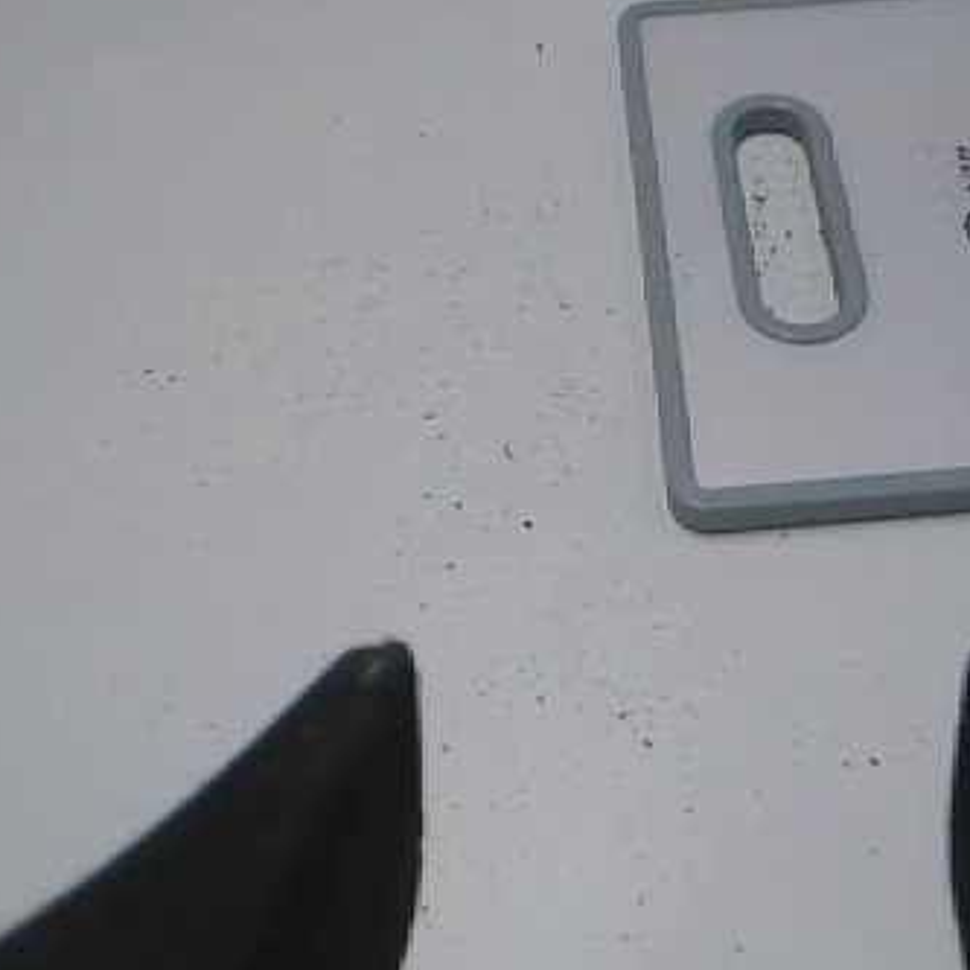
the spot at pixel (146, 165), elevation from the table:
0.0 cm.
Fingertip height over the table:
22.1 cm.
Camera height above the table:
33.5 cm.
